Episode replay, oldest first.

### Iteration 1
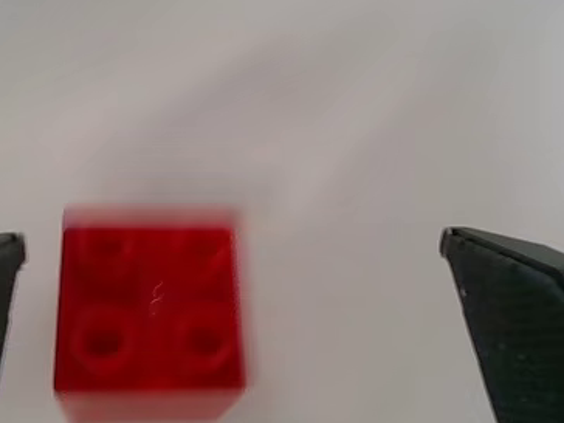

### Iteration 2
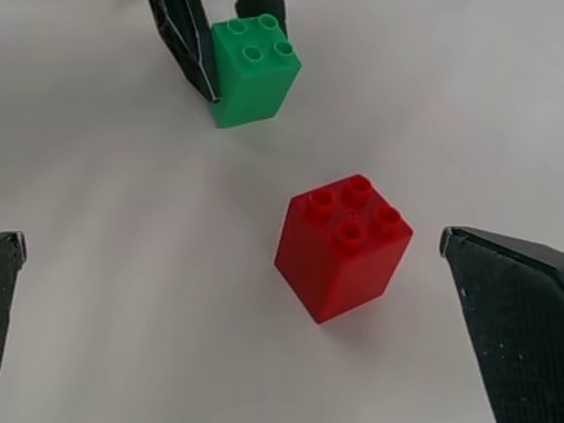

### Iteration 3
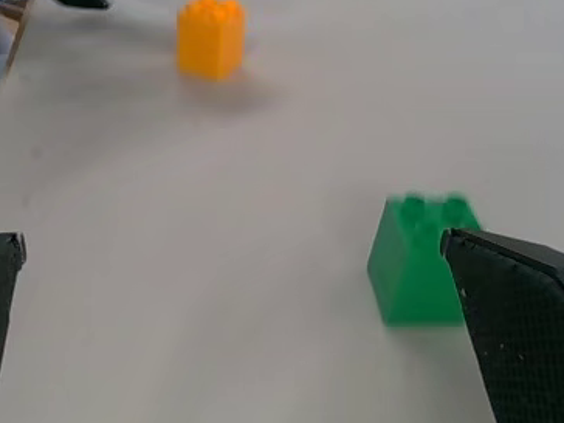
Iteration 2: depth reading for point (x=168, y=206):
25.2 cm
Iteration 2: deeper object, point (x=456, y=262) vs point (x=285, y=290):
Point (x=285, y=290)
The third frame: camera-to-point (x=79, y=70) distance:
35.5 cm
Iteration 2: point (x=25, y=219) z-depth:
23.5 cm
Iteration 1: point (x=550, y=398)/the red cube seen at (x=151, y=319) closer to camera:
Point (x=550, y=398)
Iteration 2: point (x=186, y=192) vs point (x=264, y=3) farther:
Point (x=264, y=3)
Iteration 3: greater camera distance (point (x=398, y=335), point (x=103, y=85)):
Point (x=103, y=85)
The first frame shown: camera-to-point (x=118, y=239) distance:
10.7 cm
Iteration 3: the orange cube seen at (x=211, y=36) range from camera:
34.4 cm
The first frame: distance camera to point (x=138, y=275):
10.5 cm
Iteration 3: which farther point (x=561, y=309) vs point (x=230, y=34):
Point (x=230, y=34)
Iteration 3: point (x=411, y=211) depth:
22.3 cm
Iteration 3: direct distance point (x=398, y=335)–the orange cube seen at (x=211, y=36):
20.2 cm
